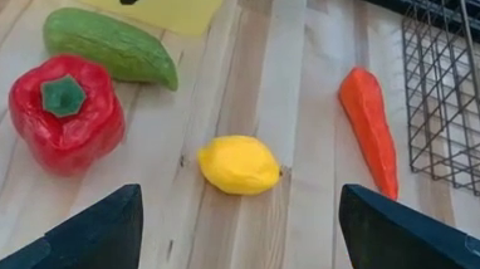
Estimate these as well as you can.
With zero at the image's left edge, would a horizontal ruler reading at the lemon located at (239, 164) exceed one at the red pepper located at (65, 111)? yes
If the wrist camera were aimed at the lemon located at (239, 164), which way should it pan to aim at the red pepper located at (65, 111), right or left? left
